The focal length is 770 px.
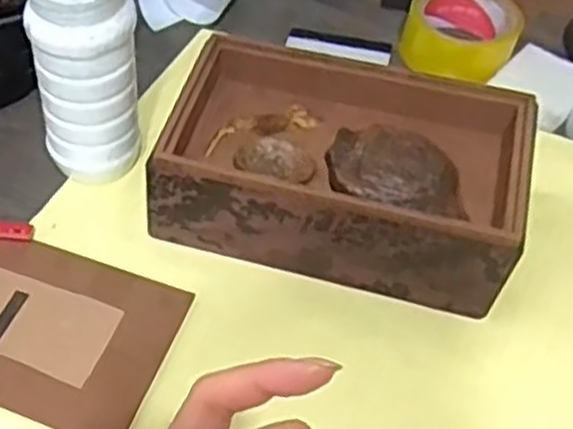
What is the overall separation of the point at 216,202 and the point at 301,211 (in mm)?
62

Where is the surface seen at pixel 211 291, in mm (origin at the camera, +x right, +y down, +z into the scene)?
(-57, 58, 583)

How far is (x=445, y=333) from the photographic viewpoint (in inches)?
23.10

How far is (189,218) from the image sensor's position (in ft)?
1.910

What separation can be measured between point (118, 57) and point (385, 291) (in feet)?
0.851

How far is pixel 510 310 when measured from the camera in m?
0.600

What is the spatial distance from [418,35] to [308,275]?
28.6 cm

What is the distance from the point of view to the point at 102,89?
0.573 m

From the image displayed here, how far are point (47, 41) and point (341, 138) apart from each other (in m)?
0.230

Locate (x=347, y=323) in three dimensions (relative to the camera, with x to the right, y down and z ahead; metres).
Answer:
(0.044, 0.082, 0.588)

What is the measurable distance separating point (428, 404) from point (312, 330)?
97 millimetres

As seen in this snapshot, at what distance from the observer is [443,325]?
0.589 metres

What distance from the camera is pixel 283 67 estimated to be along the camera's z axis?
0.643 m

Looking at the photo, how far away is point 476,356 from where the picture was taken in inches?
22.65

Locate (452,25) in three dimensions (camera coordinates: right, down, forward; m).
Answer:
(0.153, -0.177, 0.817)

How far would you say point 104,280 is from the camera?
0.567 m

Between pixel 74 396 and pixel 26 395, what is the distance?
33mm

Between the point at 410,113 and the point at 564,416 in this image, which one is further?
the point at 410,113

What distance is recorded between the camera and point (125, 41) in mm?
559
